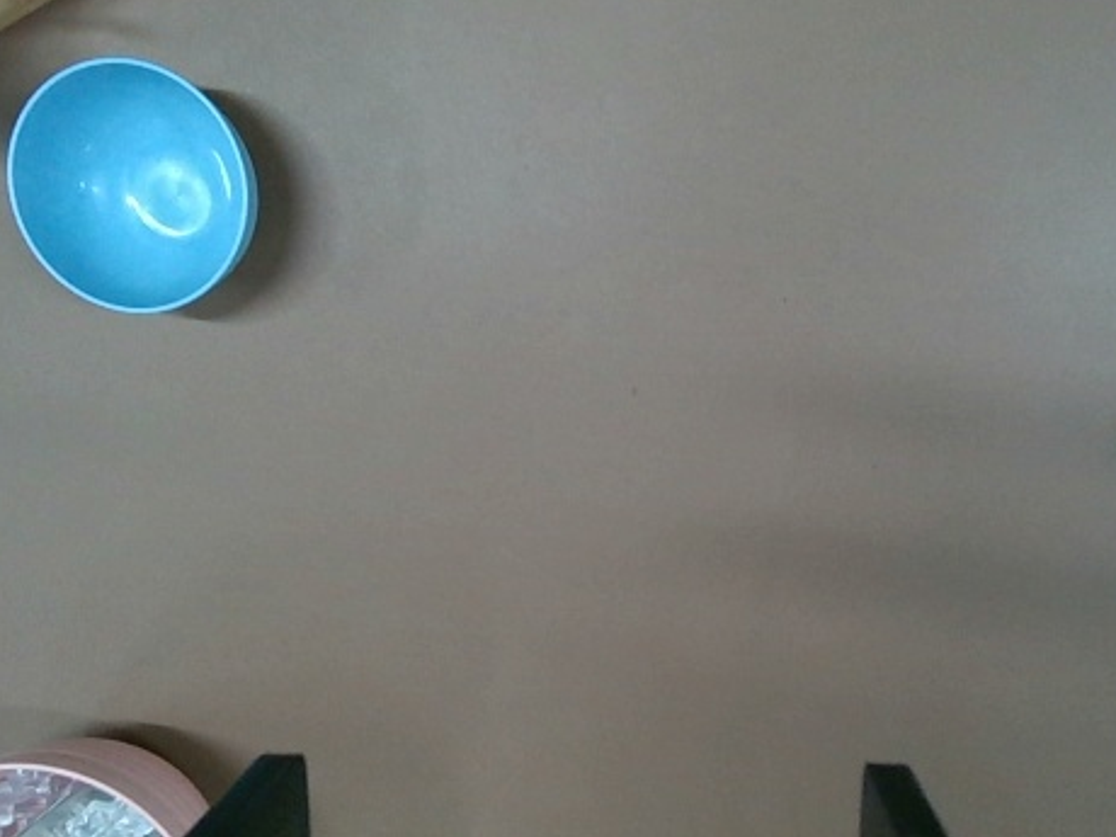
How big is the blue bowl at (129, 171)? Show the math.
Real span ≈ 13.2 cm
Edge pixels: (46, 267), (209, 104)
Span in the image = √((209 − 46)² + (267 − 104)²) = 231 px
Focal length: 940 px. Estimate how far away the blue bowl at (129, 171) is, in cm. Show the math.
Depth = focal length × real span ÷ span in the image = 940 × 13.2 ÷ 231 = 53.7 cm
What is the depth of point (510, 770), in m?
0.64
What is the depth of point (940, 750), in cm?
62.4
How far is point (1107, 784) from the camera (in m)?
0.63
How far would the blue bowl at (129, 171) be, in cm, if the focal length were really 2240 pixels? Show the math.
Depth = focal length × real span ÷ span in the image = 2240 × 13.2 ÷ 231 = 128.0 cm
